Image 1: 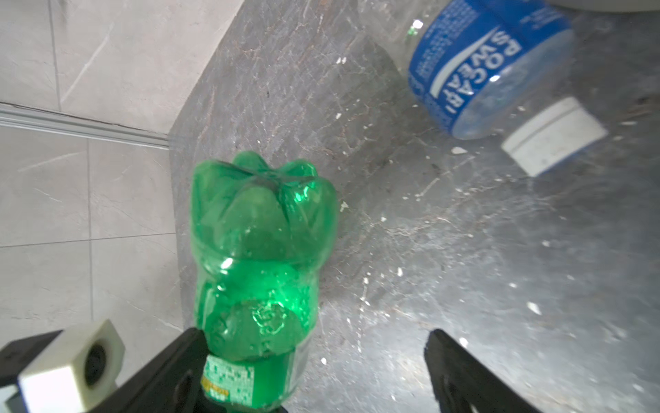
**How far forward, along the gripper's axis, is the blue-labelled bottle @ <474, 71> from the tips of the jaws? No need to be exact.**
The forward distance from the fingertips along the approach axis to the blue-labelled bottle @ <474, 71> is 6 centimetres.

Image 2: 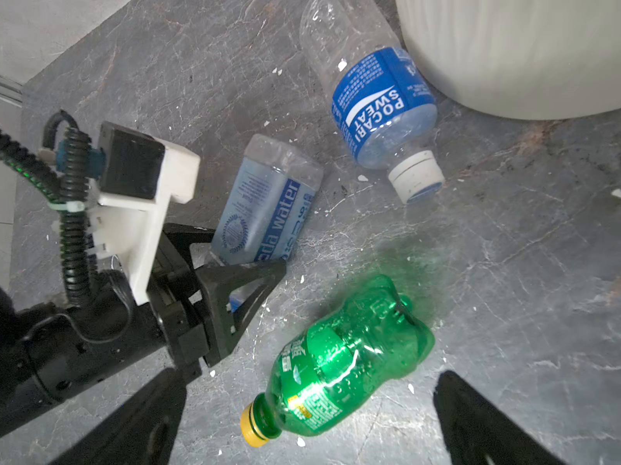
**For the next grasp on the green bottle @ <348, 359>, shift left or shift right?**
In this image, the green bottle @ <348, 359> sits on the gripper's right.

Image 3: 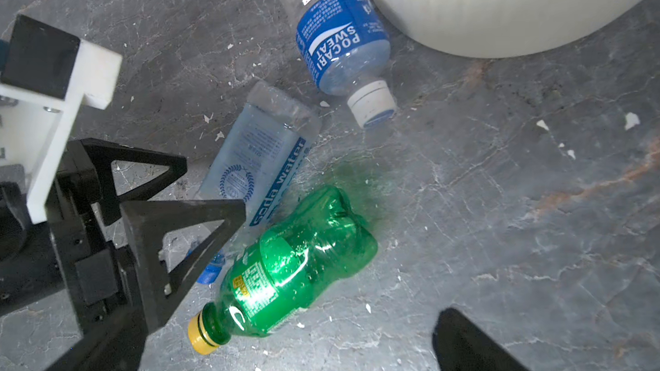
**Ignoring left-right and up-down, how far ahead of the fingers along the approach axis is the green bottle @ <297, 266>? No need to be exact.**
The fingertips would come level with the green bottle @ <297, 266> after a forward move of 9 centimetres.

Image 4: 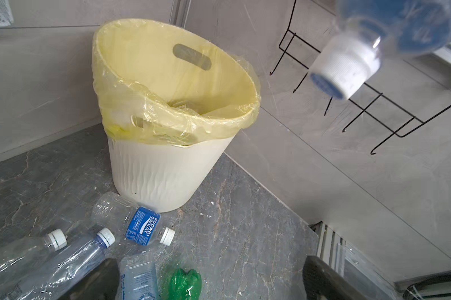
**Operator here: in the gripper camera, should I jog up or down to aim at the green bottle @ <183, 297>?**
To point straight at the green bottle @ <183, 297>, the robot's hand shifts in its camera picture down.

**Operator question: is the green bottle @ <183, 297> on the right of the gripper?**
no

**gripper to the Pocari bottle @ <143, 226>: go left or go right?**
To grasp the Pocari bottle @ <143, 226>, the jaws have to slide left.

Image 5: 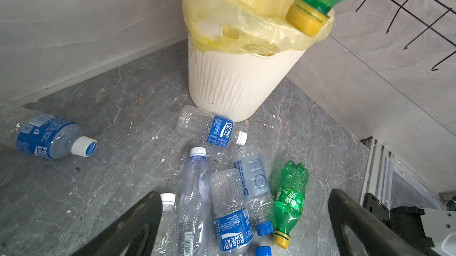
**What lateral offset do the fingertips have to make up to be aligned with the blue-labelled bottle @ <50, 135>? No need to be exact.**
Seen from the wrist camera, the blue-labelled bottle @ <50, 135> is offset from the fingertips by 31 centimetres left.

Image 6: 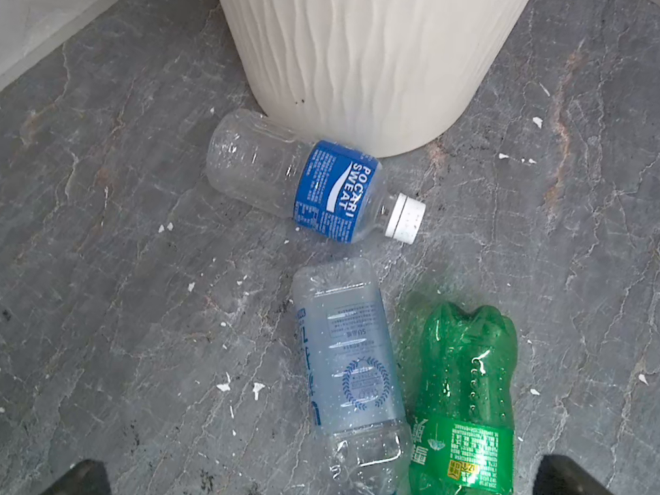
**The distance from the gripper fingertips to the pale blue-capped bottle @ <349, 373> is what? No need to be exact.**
Measured at the fingertips, my distance to the pale blue-capped bottle @ <349, 373> is 17 centimetres.

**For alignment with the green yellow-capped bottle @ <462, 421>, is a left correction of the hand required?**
no

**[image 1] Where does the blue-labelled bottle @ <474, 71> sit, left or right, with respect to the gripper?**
With the gripper as reference, the blue-labelled bottle @ <474, 71> sits to the right.

